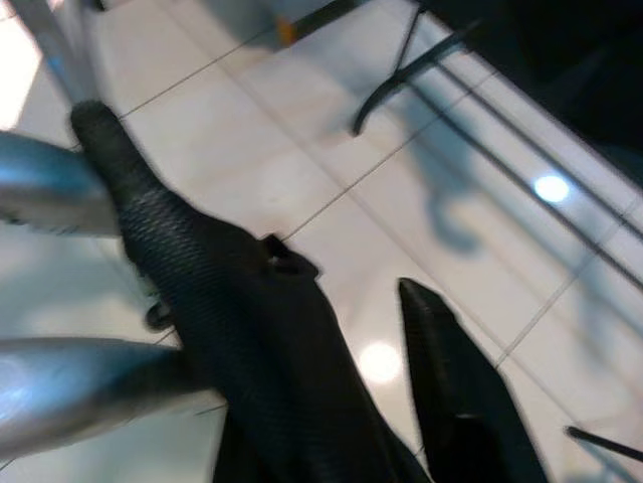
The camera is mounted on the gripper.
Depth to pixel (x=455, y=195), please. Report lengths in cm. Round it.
99

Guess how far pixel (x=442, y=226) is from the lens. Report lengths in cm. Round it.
95

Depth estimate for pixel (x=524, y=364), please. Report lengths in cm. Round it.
85

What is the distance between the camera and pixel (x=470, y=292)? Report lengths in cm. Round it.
90

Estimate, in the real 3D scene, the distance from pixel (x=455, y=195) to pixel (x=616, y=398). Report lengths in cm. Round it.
54

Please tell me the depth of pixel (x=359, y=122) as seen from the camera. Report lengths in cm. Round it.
98

